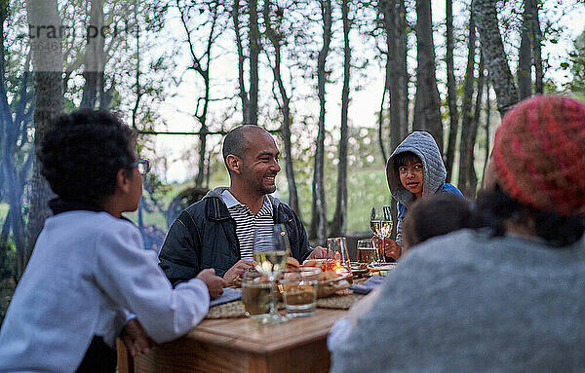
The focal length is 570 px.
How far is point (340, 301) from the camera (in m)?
2.113
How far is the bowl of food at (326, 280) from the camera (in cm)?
221.1
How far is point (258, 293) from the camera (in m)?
1.853
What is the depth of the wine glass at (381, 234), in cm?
295.7
